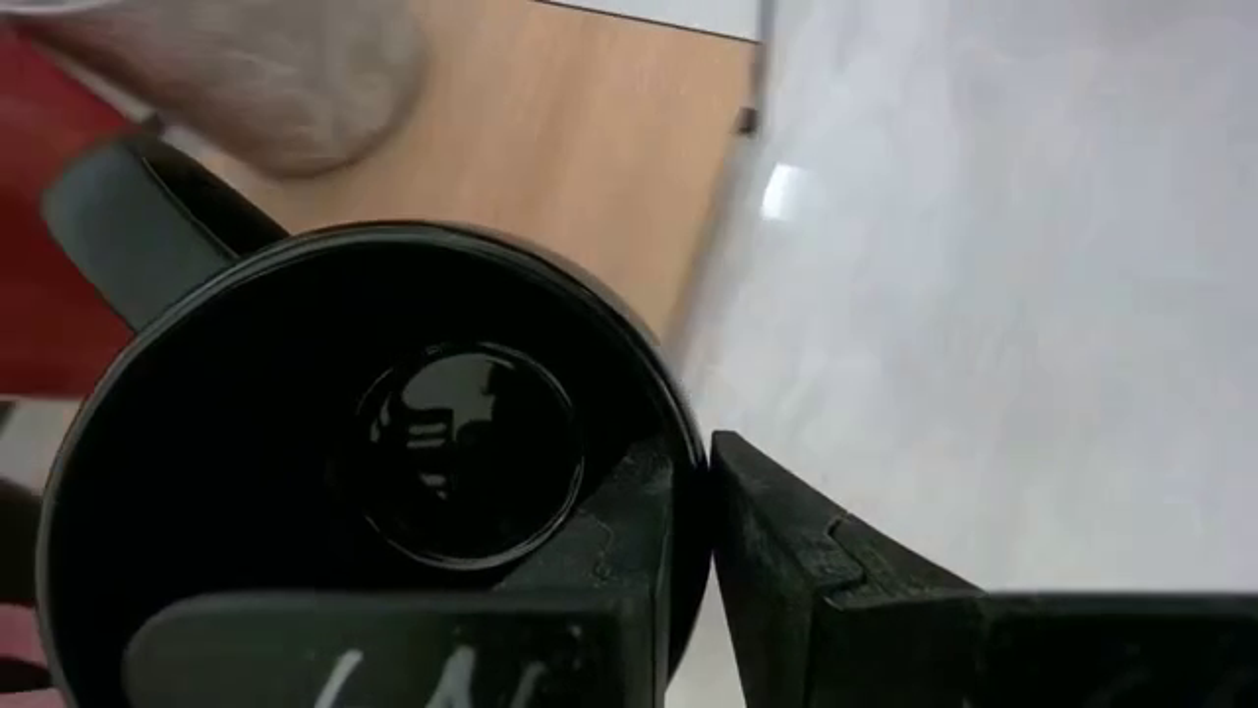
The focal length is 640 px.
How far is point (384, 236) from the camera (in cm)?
10.0
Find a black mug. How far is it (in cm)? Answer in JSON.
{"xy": [382, 392], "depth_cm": 14.2}
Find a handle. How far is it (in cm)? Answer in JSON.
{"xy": [154, 227], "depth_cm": 11.2}
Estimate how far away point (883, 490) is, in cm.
22.5
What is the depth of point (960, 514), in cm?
22.0
